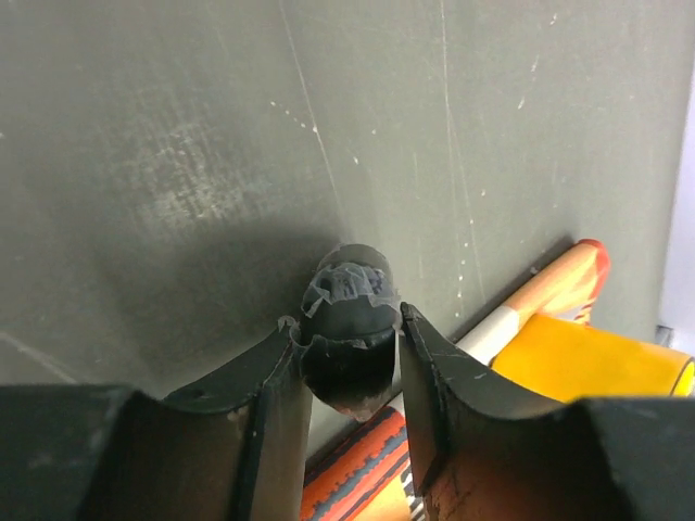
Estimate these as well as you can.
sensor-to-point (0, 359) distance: 95 mm
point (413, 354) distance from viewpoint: 112 mm
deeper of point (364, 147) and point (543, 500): Point (364, 147)
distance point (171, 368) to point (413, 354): 70 mm
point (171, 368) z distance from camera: 122 mm
